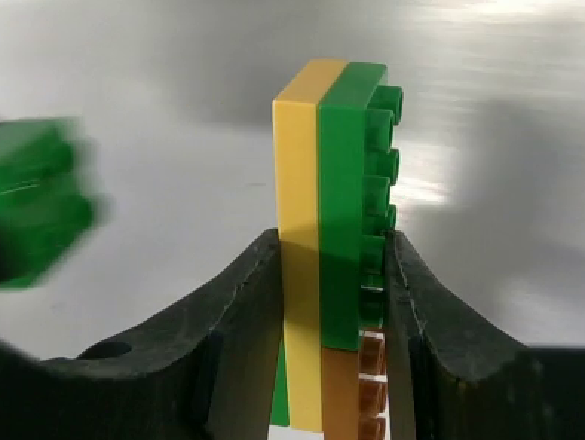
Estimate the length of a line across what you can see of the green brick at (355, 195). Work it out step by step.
Physical span ≈ 6.9 cm
Opposite edges: (348, 350), (362, 65)
Apparent span = √((362 - 348)² + (350 - 65)²) = 285 px
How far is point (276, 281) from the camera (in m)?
0.13
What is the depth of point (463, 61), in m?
0.19
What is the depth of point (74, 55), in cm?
30.4
